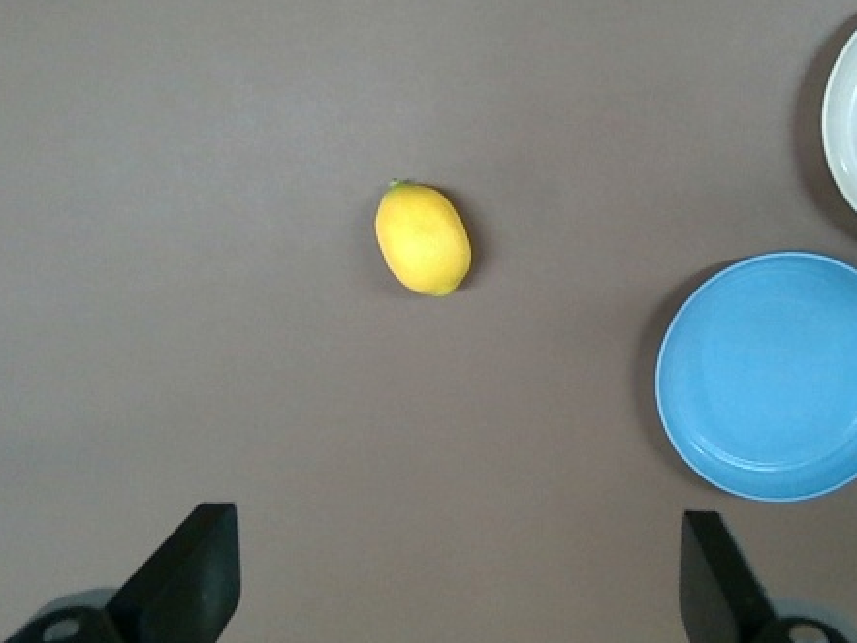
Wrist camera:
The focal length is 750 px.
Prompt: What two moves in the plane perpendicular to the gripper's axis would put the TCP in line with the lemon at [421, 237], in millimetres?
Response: Left by 52 mm / up by 49 mm

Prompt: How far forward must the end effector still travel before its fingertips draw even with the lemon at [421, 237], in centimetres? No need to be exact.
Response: 38 cm

